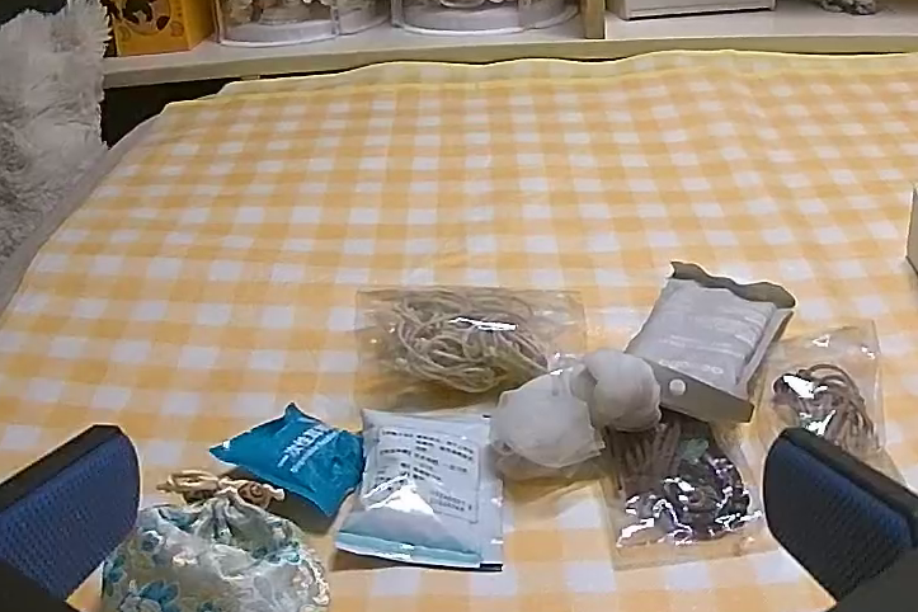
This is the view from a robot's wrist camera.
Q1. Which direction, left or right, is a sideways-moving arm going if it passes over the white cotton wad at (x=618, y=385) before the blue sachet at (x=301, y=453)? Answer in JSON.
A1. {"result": "left"}

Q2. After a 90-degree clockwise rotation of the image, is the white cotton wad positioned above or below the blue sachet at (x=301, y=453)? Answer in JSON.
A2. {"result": "below"}

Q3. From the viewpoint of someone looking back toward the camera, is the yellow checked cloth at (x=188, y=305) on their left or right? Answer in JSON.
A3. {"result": "right"}

